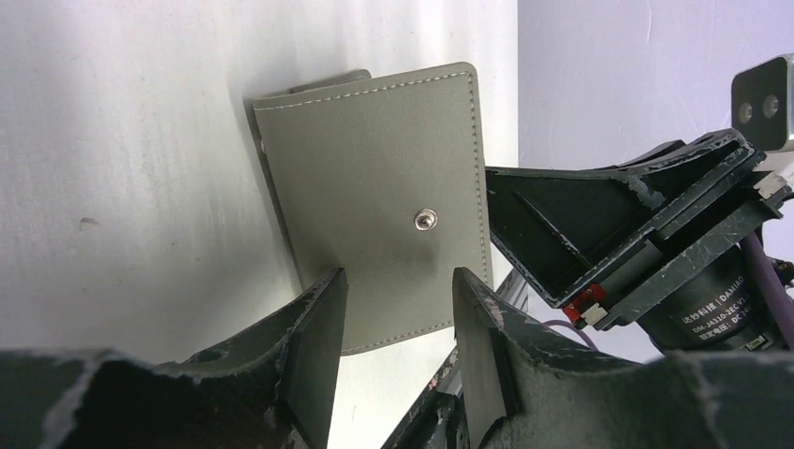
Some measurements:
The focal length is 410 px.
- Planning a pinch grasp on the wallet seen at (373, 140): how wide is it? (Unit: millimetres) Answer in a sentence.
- The width of the wallet seen at (373, 140) is 72 mm.
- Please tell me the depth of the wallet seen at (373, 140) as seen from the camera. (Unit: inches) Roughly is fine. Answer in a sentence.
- In this image, the depth of the wallet seen at (373, 140) is roughly 5 in.
